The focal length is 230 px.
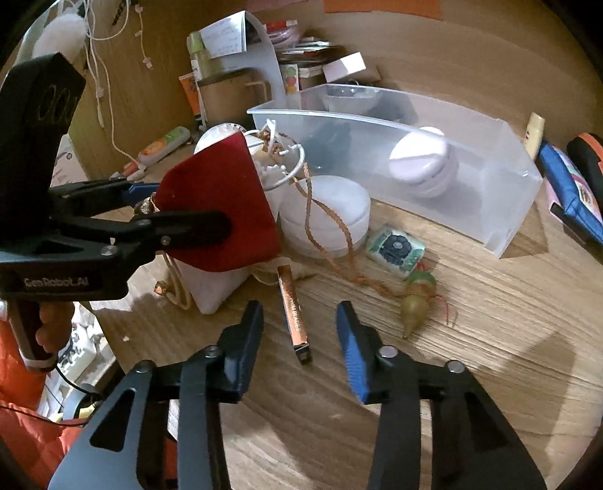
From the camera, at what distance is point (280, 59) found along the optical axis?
0.271 m

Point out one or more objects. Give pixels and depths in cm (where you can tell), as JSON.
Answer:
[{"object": "blue pouch", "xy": [568, 189]}, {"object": "cord", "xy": [360, 279]}, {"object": "thin copper-coloured box", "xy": [294, 313], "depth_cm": 10.7}, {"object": "green patterned packet", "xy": [395, 251], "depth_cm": 14.2}]

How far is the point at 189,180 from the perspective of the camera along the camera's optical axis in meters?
0.122

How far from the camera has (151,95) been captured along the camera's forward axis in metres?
0.306

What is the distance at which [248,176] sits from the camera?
0.117 meters

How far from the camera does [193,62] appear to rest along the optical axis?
28.1 cm

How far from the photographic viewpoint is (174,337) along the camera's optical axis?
12.9 centimetres

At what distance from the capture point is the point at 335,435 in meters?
0.085

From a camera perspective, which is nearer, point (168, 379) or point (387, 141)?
point (168, 379)

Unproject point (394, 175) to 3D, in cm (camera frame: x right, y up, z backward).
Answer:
(7.6, 5.9, -16.6)

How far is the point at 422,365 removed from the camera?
0.228 feet

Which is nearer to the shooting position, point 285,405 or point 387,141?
point 285,405

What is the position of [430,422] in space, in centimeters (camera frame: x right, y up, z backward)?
(6.7, -8.7, -7.9)

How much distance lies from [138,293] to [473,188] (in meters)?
0.268

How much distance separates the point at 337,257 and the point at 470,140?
9.55 inches

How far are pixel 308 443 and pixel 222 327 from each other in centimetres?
8.5

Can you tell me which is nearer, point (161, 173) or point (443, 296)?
point (443, 296)

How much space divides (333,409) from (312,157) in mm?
197
